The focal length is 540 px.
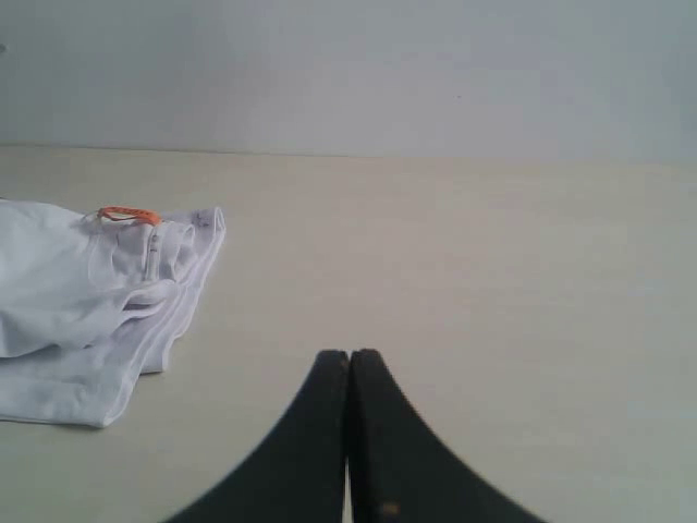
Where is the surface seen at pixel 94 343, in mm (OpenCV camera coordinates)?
(-165, 68, 355)

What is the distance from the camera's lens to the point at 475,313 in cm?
42.4

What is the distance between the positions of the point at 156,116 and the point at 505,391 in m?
0.54

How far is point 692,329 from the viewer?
0.41 metres

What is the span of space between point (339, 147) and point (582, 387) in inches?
16.78

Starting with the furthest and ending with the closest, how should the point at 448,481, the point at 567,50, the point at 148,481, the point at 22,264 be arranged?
the point at 567,50 > the point at 22,264 > the point at 148,481 > the point at 448,481

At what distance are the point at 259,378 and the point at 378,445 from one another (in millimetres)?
294

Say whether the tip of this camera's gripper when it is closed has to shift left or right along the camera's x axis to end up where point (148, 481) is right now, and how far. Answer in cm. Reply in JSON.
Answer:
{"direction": "left", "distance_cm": 10.7}

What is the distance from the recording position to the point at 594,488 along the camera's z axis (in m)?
0.30

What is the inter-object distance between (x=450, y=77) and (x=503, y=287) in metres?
0.29

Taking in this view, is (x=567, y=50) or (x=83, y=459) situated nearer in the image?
(x=83, y=459)

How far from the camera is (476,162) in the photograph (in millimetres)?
674

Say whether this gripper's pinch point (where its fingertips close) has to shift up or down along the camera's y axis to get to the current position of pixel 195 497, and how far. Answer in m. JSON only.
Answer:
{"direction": "down", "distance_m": 0.104}

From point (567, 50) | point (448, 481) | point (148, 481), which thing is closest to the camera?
point (448, 481)

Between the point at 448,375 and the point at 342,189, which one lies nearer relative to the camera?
the point at 448,375

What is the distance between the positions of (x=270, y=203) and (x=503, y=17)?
32.2cm

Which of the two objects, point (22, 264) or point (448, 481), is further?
point (22, 264)

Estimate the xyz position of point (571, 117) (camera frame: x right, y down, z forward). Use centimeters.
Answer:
(26.6, -14.6, 64.1)

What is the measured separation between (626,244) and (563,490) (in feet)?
0.97

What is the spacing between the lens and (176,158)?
2.211 ft

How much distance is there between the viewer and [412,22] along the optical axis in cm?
60.0

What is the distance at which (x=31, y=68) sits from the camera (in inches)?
26.22

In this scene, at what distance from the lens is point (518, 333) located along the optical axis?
1.326 ft

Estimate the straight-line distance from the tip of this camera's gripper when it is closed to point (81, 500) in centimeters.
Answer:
23.8

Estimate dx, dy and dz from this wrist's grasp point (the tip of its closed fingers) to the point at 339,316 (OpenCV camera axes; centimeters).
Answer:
(-0.5, 2.7, 29.6)

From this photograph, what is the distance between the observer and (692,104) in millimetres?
622

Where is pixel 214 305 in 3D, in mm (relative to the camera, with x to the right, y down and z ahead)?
(-104, 51, 421)
